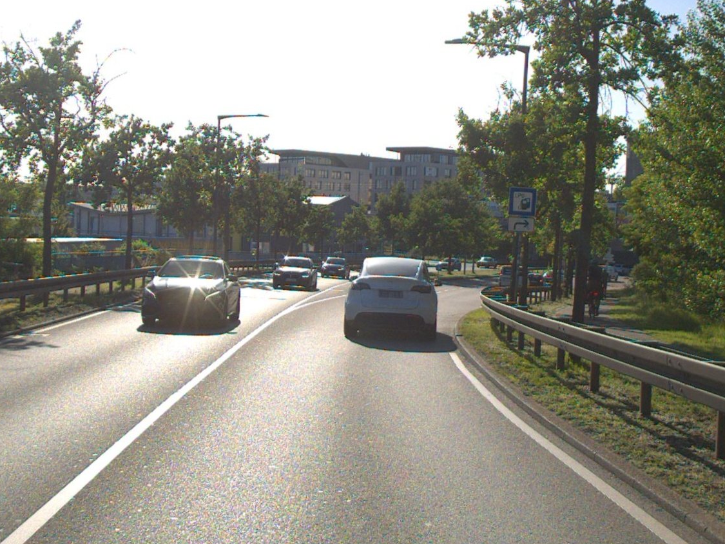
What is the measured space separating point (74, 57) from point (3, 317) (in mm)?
8796

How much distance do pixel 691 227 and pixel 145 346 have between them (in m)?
14.1

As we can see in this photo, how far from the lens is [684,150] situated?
85.0 feet

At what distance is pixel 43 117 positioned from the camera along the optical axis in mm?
26441

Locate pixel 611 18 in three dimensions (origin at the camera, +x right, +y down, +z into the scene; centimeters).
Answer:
(336, -325, 1399)

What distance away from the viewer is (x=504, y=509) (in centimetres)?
657

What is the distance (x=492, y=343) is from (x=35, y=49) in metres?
14.4

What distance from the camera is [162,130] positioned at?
1567 inches

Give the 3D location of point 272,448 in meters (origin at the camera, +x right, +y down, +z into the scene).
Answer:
(-0.76, 1.42, 8.78)

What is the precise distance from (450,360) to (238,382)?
4.83 metres

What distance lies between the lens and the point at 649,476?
737cm

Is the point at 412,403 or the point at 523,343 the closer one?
the point at 412,403

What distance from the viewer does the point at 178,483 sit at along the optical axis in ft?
23.6

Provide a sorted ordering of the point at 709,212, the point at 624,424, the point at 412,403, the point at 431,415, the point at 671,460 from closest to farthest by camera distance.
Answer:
the point at 671,460
the point at 624,424
the point at 431,415
the point at 412,403
the point at 709,212

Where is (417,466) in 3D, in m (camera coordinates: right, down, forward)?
(0.42, 1.43, 8.02)

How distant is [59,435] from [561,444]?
172 inches

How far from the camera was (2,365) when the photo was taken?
14032 millimetres

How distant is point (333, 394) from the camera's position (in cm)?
1216

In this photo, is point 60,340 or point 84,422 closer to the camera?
point 84,422

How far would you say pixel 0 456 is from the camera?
789 centimetres

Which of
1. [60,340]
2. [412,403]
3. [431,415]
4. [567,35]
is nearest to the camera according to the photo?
[431,415]

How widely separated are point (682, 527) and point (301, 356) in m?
10.9
